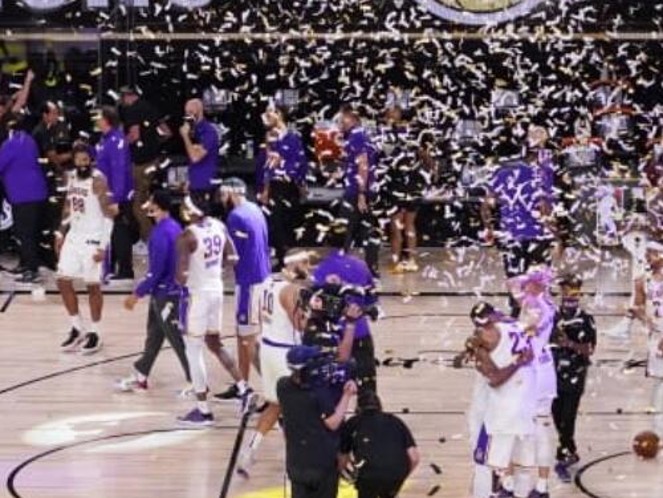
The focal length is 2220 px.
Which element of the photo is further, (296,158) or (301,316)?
(296,158)

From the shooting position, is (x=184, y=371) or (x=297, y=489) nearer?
(x=297, y=489)

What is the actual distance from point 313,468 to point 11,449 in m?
3.64

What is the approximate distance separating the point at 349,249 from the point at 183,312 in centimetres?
190

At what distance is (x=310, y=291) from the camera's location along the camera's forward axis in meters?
13.6

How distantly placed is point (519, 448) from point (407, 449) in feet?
3.19

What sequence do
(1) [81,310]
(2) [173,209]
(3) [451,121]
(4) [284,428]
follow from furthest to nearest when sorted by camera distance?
(3) [451,121]
(1) [81,310]
(2) [173,209]
(4) [284,428]

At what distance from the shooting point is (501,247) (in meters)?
19.6

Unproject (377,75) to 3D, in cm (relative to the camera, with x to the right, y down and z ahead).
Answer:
(48, -184, 2352)

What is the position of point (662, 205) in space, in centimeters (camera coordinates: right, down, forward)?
(277, -37, 1878)

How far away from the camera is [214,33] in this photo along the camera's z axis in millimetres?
22471

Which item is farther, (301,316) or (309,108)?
(309,108)

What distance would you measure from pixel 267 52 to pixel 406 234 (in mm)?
2525

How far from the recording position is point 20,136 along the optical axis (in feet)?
65.4

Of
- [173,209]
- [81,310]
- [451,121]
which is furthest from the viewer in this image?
[451,121]

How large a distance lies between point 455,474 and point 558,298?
4.84 feet

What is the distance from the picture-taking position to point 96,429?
15.7 m

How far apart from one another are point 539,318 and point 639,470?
85.3 inches

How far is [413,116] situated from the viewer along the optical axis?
2294 centimetres

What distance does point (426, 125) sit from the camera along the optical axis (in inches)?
900

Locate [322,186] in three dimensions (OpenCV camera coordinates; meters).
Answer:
(-0.09, -0.63, 22.31)

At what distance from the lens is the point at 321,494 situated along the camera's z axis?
12.5 m

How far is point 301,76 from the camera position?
76.1 ft
